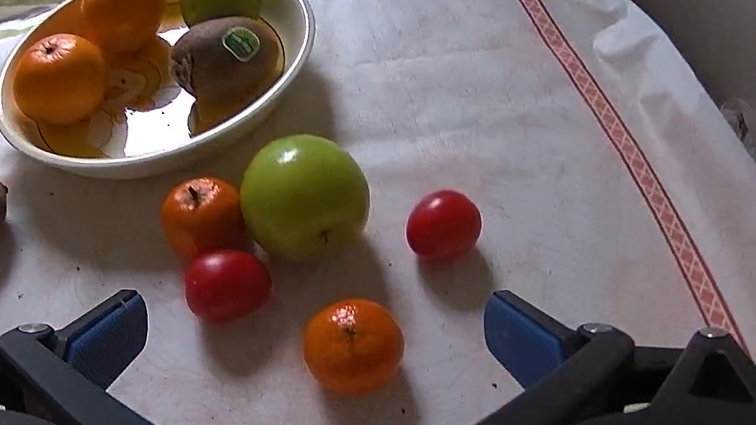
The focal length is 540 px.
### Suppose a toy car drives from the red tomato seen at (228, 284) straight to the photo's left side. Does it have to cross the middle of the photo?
No.

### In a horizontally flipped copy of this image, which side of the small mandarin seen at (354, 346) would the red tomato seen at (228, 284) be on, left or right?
Right.

